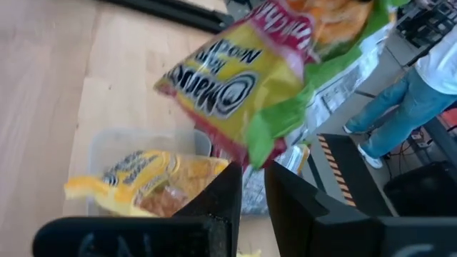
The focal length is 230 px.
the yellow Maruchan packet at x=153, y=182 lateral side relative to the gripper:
left
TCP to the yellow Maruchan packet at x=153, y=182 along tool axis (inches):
3.3
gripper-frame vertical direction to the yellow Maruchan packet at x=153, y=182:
down
